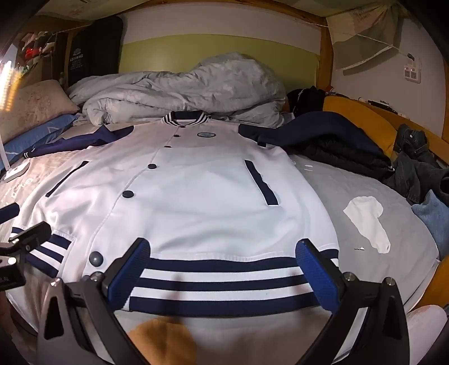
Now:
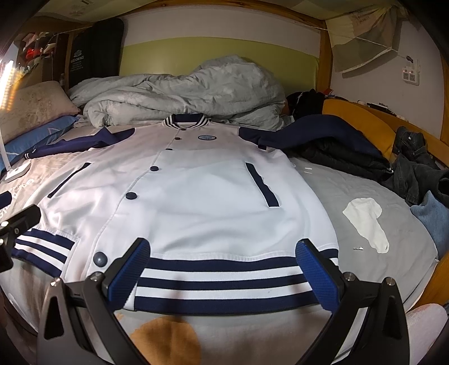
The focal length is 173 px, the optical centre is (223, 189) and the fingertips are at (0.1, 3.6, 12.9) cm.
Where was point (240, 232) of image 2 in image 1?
[238, 232]
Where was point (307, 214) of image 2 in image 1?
[307, 213]
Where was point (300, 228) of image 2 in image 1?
[300, 227]
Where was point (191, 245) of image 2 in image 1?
[187, 244]
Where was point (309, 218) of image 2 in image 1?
[309, 217]
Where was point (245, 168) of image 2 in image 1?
[244, 166]
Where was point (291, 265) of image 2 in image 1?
[290, 266]
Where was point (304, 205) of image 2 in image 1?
[305, 204]
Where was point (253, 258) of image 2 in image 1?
[251, 258]
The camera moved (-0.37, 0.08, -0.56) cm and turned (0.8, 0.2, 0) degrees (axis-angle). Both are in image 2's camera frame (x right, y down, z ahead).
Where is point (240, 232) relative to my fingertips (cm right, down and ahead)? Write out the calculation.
In image 1: (238, 232)
Lens distortion: small
Corrected for the turn = (238, 232) rotated by (-0.8, -0.2, 0) degrees = (237, 235)
Disparity in x = 237 - 240 = -3 px, too small to triangulate
Depth by eye: about 19.6 cm
Right of the camera = (x - centre x) * depth / focal length = (240 - 223) * 19.6 / 173 = 1.9 cm
Down from the camera = (y - centre y) * depth / focal length = (232 - 189) * 19.6 / 173 = 4.9 cm
Offset = (right, down, depth) - fingertips = (1.9, 4.9, 19.6) - (0.1, 3.6, 12.9) = (1.8, 1.3, 6.7) cm
Would closing now pinch that exact spot? no
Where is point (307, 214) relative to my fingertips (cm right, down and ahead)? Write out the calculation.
In image 1: (307, 213)
Lens distortion: small
Corrected for the turn = (307, 213) rotated by (-0.8, -0.2, 0) degrees = (306, 215)
Disparity in x = 306 - 307 = -1 px, too small to triangulate
Depth by eye: about 21.7 cm
Right of the camera: about 11.7 cm
Down from the camera: about 3.5 cm
Offset = (right, down, depth) - fingertips = (11.7, 3.5, 21.7) - (0.1, 3.6, 12.9) = (11.6, -0.1, 8.8) cm
Would closing now pinch that exact spot? no
